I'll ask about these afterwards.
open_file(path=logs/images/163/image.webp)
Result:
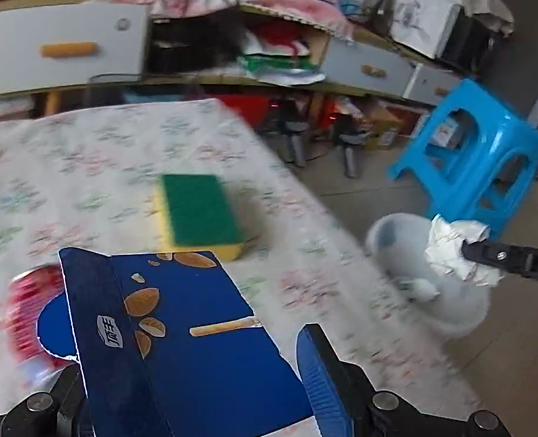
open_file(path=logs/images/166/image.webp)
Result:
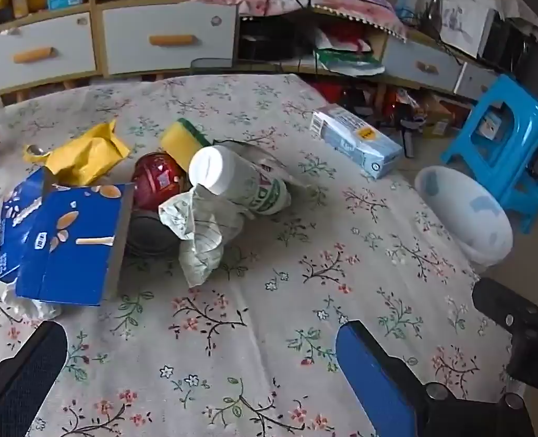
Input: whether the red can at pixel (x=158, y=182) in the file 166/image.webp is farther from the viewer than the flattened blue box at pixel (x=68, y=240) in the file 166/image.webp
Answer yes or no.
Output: yes
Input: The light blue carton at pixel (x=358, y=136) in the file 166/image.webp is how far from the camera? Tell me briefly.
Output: Its depth is about 0.404 metres.
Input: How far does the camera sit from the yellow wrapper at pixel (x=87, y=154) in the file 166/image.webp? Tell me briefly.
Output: Roughly 0.259 metres from the viewpoint.
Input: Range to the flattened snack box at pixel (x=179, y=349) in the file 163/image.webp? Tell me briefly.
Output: It's roughly 0.096 metres from the lens.
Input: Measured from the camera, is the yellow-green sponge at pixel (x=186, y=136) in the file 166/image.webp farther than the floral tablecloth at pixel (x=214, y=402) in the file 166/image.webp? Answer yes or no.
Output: yes
